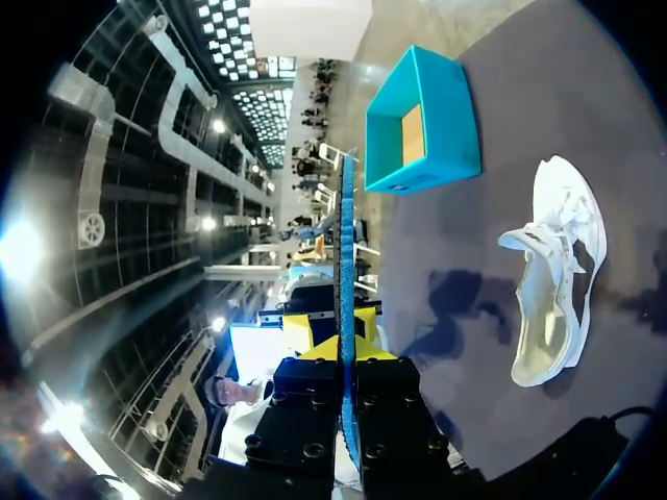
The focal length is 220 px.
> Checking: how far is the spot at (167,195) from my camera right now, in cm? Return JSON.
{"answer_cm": 367.7}
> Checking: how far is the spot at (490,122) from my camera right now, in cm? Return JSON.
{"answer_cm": 30.4}
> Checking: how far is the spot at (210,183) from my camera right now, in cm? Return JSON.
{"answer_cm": 541.7}
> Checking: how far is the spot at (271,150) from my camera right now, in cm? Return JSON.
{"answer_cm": 660.1}
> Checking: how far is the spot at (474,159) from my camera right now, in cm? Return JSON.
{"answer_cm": 34.7}
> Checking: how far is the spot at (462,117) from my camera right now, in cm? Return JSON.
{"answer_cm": 33.0}
